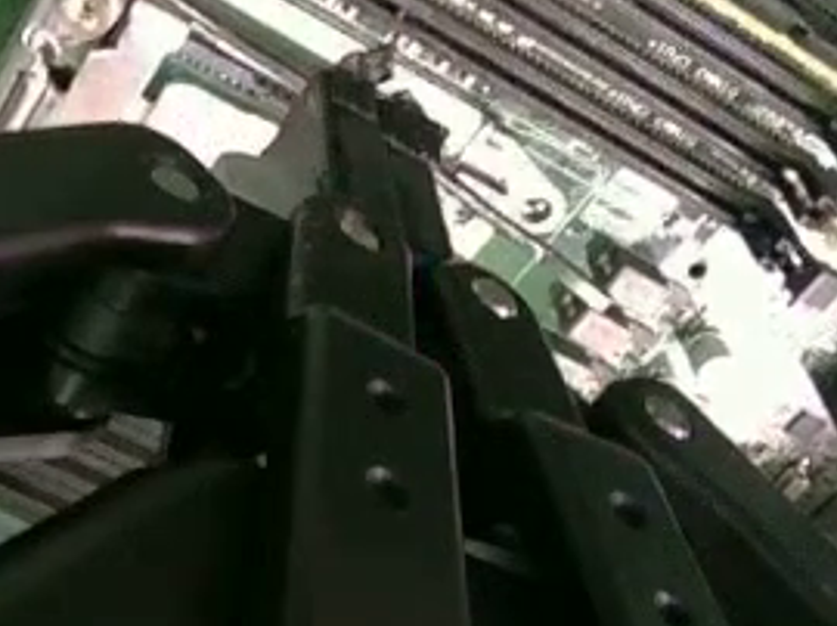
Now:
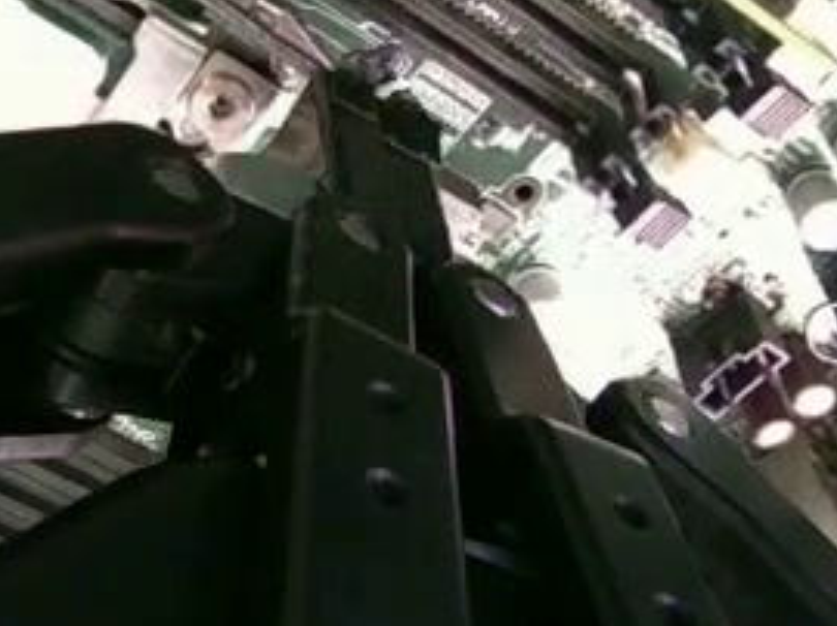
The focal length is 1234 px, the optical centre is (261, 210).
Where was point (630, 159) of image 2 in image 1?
[794, 240]
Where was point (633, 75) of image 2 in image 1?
[792, 174]
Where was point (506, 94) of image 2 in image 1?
[690, 194]
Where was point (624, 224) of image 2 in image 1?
[796, 294]
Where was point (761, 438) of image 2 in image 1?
out of view
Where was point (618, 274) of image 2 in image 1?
[773, 332]
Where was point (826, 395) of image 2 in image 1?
out of view
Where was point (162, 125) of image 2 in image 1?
hidden
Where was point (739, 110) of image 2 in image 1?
out of view
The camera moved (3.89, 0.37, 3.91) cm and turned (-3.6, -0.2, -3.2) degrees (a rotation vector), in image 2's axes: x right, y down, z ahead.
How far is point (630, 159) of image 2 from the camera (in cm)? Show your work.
Match in image 1: (794, 240)
Lens distortion: small
Without the rotation = (794, 240) rotated by (3.6, 0.2, 3.2) degrees = (799, 192)
Disparity in x = 799 - 630 = 169 px
Pixels from centre = 799 - 261 = 538 px
Depth = (focal length * move right - pixels from centre * move ahead) / disparity = (1234 * 3.89 - 538 * 3.91) / 169 = (4800.26 - 2103.58) / 169 = 2696.68 / 169 = 16.0 cm
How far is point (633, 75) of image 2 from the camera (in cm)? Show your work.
Match in image 1: (792, 174)
Lens distortion: small
Without the rotation = (792, 174) rotated by (3.6, 0.2, 3.2) degrees = (802, 126)
Disparity in x = 802 - 633 = 169 px
Pixels from centre = 802 - 261 = 541 px
Depth = (focal length * move right - pixels from centre * move ahead) / disparity = (1234 * 3.89 - 541 * 3.91) / 169 = (4800.26 - 2115.31) / 169 = 2684.95 / 169 = 15.9 cm
